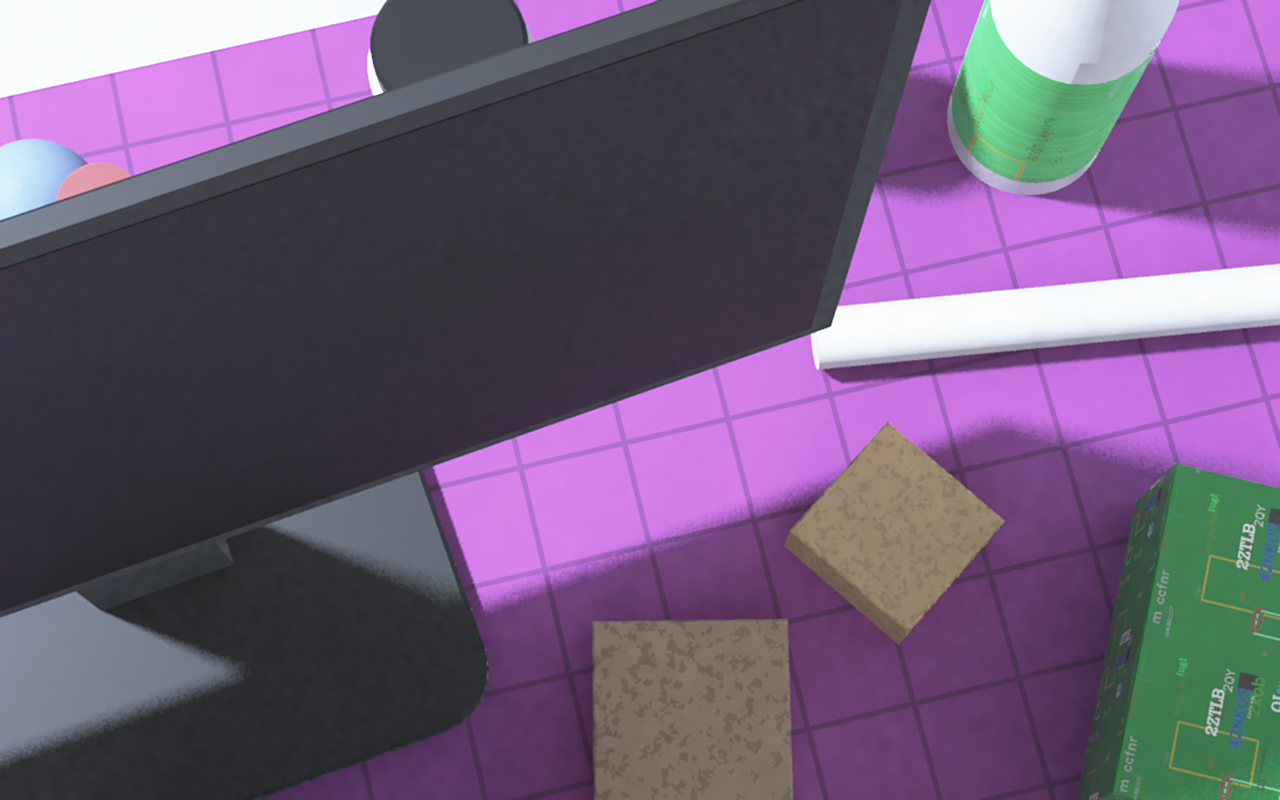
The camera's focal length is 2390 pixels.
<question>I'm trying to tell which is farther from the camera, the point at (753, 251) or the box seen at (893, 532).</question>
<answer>The more distant is the box seen at (893, 532).</answer>
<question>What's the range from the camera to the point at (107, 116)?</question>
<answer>The camera is 1005 millimeters from the point at (107, 116).</answer>
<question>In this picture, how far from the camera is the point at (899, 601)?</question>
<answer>The depth is 923 millimeters.</answer>
